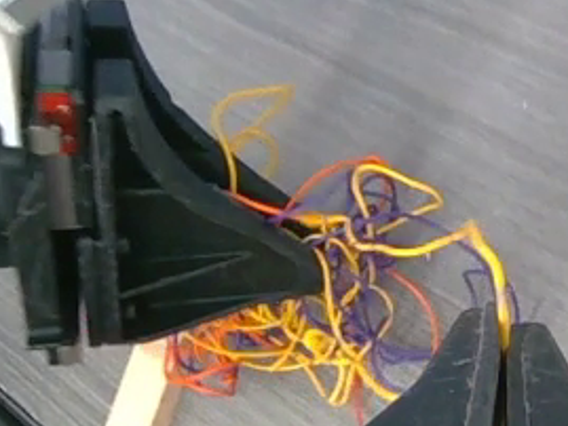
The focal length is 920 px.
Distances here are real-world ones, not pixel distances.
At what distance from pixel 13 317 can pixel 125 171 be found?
0.839 feet

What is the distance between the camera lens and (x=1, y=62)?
26.4cm

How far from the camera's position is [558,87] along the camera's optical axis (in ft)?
1.26

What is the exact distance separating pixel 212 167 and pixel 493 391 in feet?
0.80

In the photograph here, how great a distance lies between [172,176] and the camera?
303mm

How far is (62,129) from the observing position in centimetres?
28.0

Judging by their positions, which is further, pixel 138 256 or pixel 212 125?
pixel 212 125

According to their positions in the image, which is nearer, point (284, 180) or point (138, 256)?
point (138, 256)

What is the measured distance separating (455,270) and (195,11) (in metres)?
0.21

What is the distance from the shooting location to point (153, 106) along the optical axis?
0.33 m

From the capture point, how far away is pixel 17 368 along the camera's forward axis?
1.689 ft

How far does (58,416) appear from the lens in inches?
19.36

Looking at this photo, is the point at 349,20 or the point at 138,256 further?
the point at 349,20

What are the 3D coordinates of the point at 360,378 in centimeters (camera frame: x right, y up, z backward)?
(3.4, -7.3, -40.4)

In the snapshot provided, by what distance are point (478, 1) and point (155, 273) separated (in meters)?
0.20

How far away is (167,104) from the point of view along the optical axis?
0.33 meters

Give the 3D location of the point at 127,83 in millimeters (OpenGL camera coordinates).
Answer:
(-44, 39, -293)
